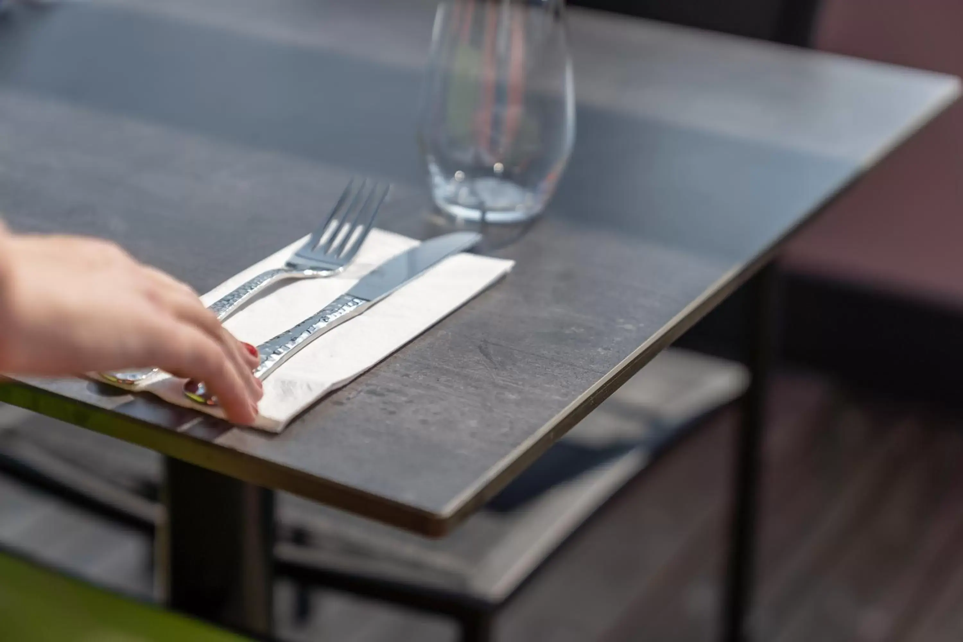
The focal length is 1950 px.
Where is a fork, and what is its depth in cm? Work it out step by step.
Position in the image: (305, 260)
Endpoints: (109, 381), (389, 188)
Size in the image = sqrt((389 - 109)**2 + (381 - 188)**2) = 340 px
Actual size ~ 19.3 cm
Depth = focal length * actual size / size in the image = 1950 * 19.3 / 340 = 110.7 cm
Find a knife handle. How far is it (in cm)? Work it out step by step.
Position in the image: (306, 332)
Endpoints: (254, 368), (363, 299)
Size in the image = sqrt((363 - 254)**2 + (368 - 299)**2) = 129 px
Actual size ~ 6.7 cm
Depth = focal length * actual size / size in the image = 1950 * 6.7 / 129 = 101.3 cm
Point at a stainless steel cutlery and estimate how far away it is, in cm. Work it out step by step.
Position in the image: (351, 304)
Endpoints: (195, 399), (473, 232)
Size in the image = sqrt((473 - 195)**2 + (399 - 232)**2) = 324 px
Actual size ~ 17.5 cm
Depth = focal length * actual size / size in the image = 1950 * 17.5 / 324 = 105.3 cm
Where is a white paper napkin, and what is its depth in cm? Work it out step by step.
Position in the image: (348, 336)
Endpoints: (137, 388), (512, 261)
Size in the image = sqrt((512 - 137)**2 + (388 - 261)**2) = 396 px
Actual size ~ 20.9 cm
Depth = focal length * actual size / size in the image = 1950 * 20.9 / 396 = 102.9 cm
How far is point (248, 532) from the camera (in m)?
1.16
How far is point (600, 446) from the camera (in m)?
1.45
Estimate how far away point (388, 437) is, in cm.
92.3
